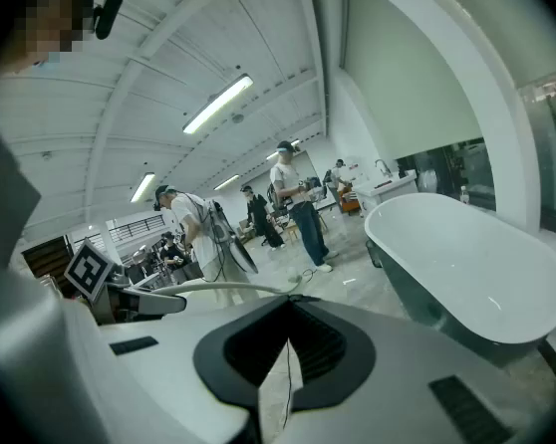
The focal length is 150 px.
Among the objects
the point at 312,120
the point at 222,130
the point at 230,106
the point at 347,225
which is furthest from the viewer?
the point at 312,120

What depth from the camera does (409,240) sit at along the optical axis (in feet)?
3.229

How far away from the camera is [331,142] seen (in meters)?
4.312

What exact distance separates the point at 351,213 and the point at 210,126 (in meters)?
3.839

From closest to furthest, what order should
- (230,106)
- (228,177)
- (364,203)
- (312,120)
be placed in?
(364,203) < (230,106) < (312,120) < (228,177)

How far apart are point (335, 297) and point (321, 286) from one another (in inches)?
11.29

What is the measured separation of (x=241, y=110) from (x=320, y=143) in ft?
9.513

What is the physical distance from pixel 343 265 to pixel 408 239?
928 millimetres

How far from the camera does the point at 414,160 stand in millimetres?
1521

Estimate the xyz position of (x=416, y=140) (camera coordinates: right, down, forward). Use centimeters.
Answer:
(132.8, -79.3, 101.7)

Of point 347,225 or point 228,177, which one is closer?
point 347,225

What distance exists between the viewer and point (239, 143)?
3.789 metres

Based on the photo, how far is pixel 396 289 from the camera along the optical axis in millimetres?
768

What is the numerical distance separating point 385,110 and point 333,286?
2125 mm

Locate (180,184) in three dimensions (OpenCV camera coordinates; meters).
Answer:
(-3.119, -1.185, 4.321)

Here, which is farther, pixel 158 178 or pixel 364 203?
pixel 158 178

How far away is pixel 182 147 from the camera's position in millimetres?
2693

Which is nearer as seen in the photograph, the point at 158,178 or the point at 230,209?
the point at 158,178

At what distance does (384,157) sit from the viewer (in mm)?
1712

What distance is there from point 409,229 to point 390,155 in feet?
4.193

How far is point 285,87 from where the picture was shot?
6.775 ft

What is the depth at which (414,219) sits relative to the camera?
96.5cm

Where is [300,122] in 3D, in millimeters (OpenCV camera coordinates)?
(640, -2955, 3961)
